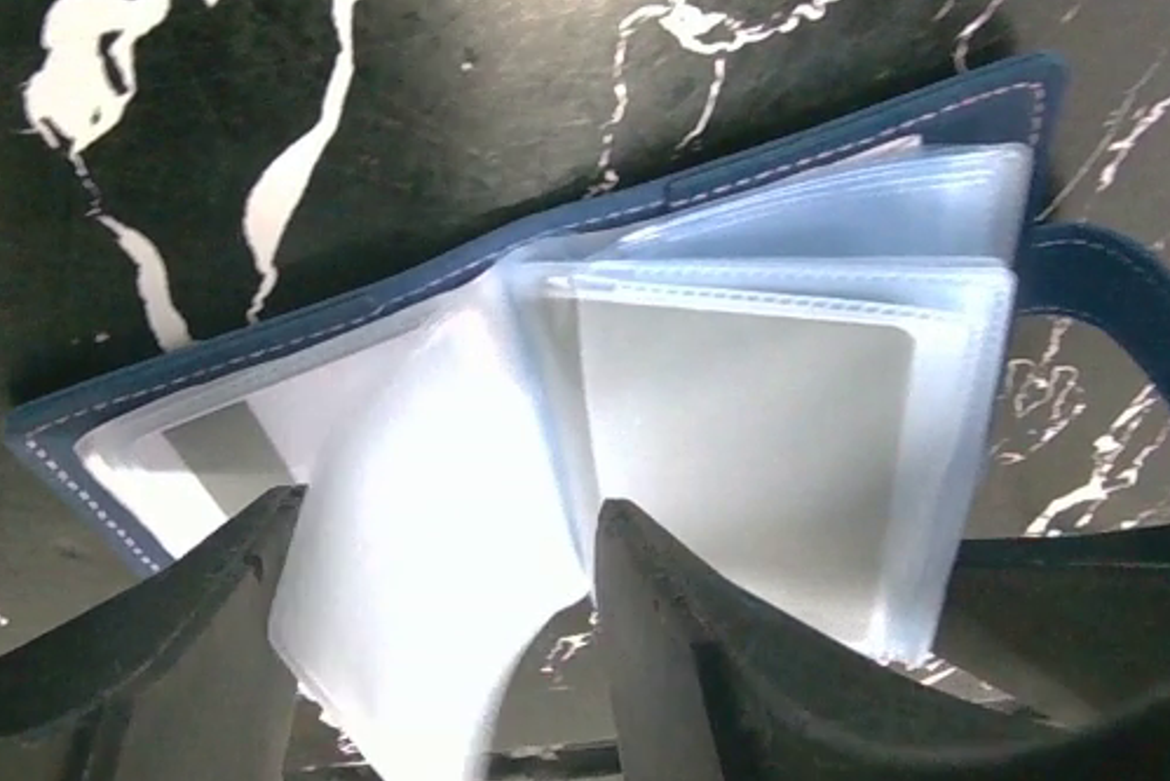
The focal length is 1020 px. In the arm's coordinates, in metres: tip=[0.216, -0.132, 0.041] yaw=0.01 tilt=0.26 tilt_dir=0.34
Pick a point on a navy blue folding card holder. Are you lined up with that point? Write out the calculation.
Navy blue folding card holder: pixel (1093, 280)
Where the gripper would land: (423, 434)
Error right in the picture ≈ 0.114 m
Error up in the picture ≈ 0.014 m
Picture right, in the arm's axes = (cos(yaw), sin(yaw)) = (cos(0.01), sin(0.01)) = (1.000, 0.010)
Picture up, in the arm's axes = (-sin(yaw), cos(yaw)) = (-0.010, 1.000)
Move = error right · picture right + error up · picture up = 0.114 · (1.000, 0.010) + 0.014 · (-0.010, 1.000) = (0.114, 0.015) m
Target = tip + move = (0.216, -0.132) + (0.114, 0.015) = (0.330, -0.117) m
Distance to move = √(0.114² + 0.015²) = 0.115 m
Lined up (within 0.02 m)? 0.115 ≥ 0.02, so no
